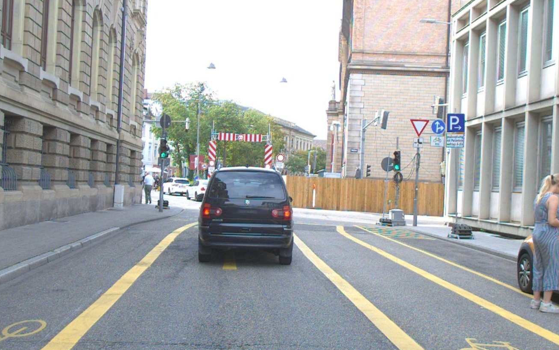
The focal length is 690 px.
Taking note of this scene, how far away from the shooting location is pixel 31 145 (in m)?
17.9

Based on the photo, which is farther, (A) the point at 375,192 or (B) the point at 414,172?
(B) the point at 414,172

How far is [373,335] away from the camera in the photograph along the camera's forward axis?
705 centimetres

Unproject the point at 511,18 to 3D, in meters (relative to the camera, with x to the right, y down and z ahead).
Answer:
(7.95, -5.12, 24.22)

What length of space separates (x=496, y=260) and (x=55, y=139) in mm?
12954

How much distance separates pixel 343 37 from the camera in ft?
257

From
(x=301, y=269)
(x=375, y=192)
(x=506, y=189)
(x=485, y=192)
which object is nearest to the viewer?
(x=301, y=269)

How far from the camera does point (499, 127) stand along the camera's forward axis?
2559cm

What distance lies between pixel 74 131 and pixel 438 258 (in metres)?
13.0

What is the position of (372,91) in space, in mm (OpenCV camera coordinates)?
(6604, -5644, 49671)

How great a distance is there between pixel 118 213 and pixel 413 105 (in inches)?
1133

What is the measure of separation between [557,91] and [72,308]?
16608mm

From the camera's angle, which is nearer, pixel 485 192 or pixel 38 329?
pixel 38 329

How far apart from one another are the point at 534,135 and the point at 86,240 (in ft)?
47.0

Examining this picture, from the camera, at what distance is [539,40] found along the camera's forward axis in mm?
22235

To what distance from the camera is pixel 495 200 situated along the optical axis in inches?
1009

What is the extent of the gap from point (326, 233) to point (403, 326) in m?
13.7

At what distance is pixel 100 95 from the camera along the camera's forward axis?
27.4 meters

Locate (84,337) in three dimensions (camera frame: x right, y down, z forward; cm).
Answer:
(-187, 148, 651)

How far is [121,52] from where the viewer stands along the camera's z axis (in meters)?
31.6

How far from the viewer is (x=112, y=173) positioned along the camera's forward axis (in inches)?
1196

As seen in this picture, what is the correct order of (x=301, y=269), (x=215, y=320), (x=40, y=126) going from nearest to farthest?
(x=215, y=320)
(x=301, y=269)
(x=40, y=126)

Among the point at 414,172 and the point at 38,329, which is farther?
the point at 414,172
